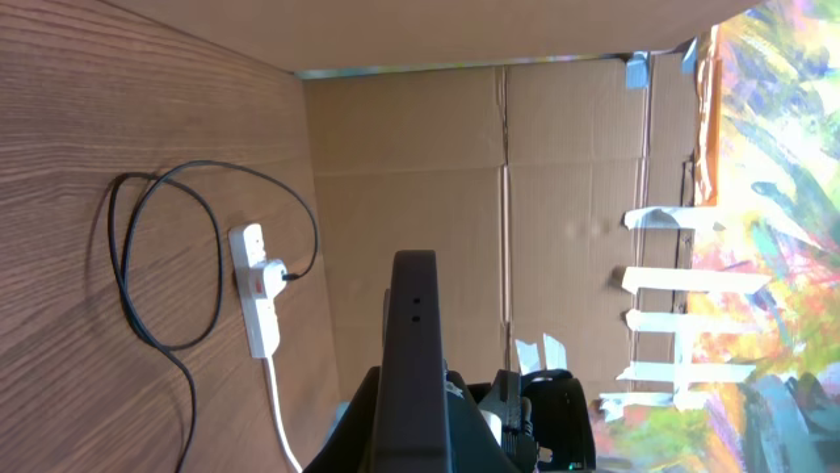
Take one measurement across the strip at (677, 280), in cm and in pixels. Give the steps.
Real size ~ 33.5 cm
Edge pixels: (622, 280), (769, 280)
Apparent size = 769 - 622 = 147 px
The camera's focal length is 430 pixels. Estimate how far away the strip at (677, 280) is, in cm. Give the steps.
Distance from the camera = focal length * real size / apparent size = 430 * 33.5 / 147 = 98.0 cm
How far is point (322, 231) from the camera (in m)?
1.02
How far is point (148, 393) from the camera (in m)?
0.44
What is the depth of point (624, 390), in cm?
106.7
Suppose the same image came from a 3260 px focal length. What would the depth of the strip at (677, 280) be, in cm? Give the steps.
Distance from the camera = focal length * real size / apparent size = 3260 * 33.5 / 147 = 742.9 cm
